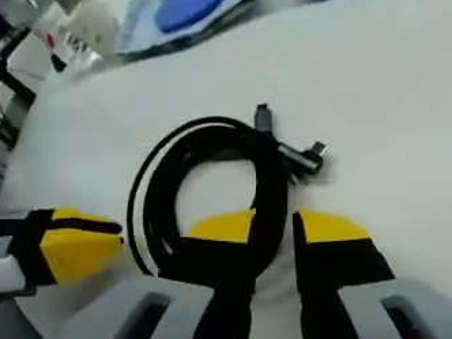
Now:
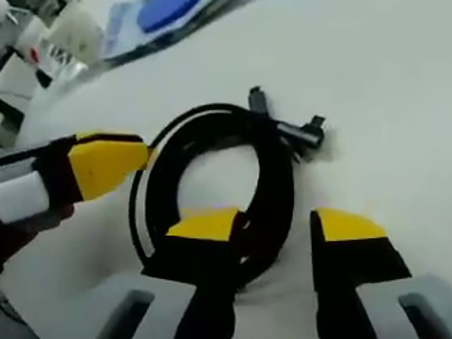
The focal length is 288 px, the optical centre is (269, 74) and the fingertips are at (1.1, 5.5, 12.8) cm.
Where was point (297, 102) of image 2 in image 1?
[302, 123]
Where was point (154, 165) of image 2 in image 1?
[154, 171]
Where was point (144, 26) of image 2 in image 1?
[162, 26]
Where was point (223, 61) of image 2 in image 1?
[236, 72]
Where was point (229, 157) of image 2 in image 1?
[228, 170]
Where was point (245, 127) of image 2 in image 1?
[247, 142]
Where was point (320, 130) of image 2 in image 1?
[319, 157]
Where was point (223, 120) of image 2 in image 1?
[226, 133]
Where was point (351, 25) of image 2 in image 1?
[364, 50]
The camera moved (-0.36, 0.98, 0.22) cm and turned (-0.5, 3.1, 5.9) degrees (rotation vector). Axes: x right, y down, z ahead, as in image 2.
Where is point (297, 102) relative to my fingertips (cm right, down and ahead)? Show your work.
In image 1: (302, 123)
Lens distortion: too large to triangulate
Estimated depth ≈ 16.8 cm
Right of the camera = (x − centre x) × depth / focal length = (297 − 269) × 16.8 / 288 = 1.6 cm
Down from the camera = (y − centre y) × depth / focal length = (102 − 74) × 16.8 / 288 = 1.6 cm
Offset = (right, down, depth) − fingertips = (1.6, 1.6, 16.8) − (1.1, 5.5, 12.8) = (0.5, -3.9, 4.0) cm
Between the fingers? no
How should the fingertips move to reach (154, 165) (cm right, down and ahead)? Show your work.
In image 1: (154, 171)
Lens distortion: too large to triangulate
Estimated depth ≈ 17.3 cm
Right of the camera ≈ -7.6 cm
Down from the camera ≈ 6.0 cm
Offset = (right, down, depth) − fingertips = (-7.6, 6.0, 17.3) − (1.1, 5.5, 12.8) = (-8.7, 0.5, 4.5) cm
Between the fingers? no
